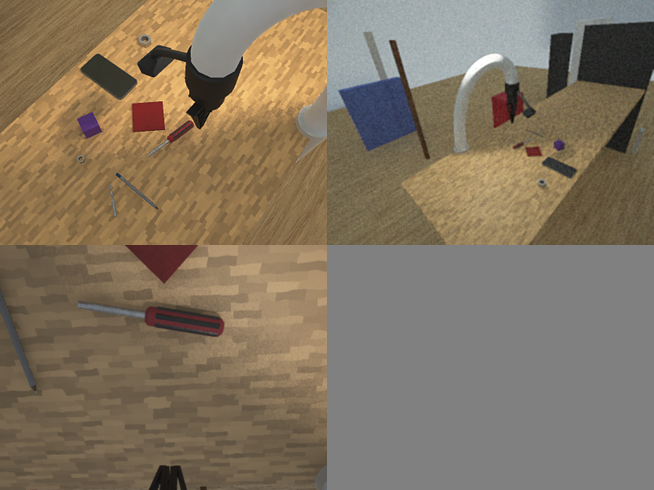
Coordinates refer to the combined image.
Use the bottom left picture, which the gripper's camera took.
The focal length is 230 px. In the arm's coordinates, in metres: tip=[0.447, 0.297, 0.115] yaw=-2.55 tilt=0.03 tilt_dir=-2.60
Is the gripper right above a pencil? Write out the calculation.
Pencil: pixel (11, 328)
Spot straight below the gripper: (175, 366)
Offset right in the image: about -0.162 m
Offset up in the image: about 0.048 m
Image right, in the arm's axes = (cos(yaw), sin(yaw)) = (cos(-2.55), sin(-2.55)) = (-0.830, -0.558)
Image up, in the arm's axes = (-sin(yaw), cos(yaw)) = (0.558, -0.830)
Move = offset right * image right + offset up * image up = -0.162 * (-0.830, -0.558) + 0.048 * (0.558, -0.830) = (0.161, 0.051) m
New position = tip + move = (0.447, 0.297) + (0.161, 0.051) = (0.608, 0.348) m
Length of the move = sqrt(0.161^2 + 0.051^2) = 0.169 m
Lined up (within 0.02 m)? 0.169 >= 0.02, so no
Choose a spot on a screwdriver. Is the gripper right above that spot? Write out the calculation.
Screwdriver: pixel (165, 318)
Spot straight below the gripper: (175, 366)
Offset right in the image: about -0.006 m
Offset up in the image: about 0.059 m
Image right, in the arm's axes = (cos(yaw), sin(yaw)) = (cos(-2.55), sin(-2.55)) = (-0.830, -0.558)
Image up, in the arm's axes = (-sin(yaw), cos(yaw)) = (0.558, -0.830)
Move = offset right * image right + offset up * image up = -0.006 * (-0.830, -0.558) + 0.059 * (0.558, -0.830) = (0.038, -0.046) m
New position = tip + move = (0.447, 0.297) + (0.038, -0.046) = (0.485, 0.251) m
Length of the move = sqrt(0.038^2 + (-0.046)^2) = 0.060 m
Lined up (within 0.02 m)? 0.060 >= 0.02, so no
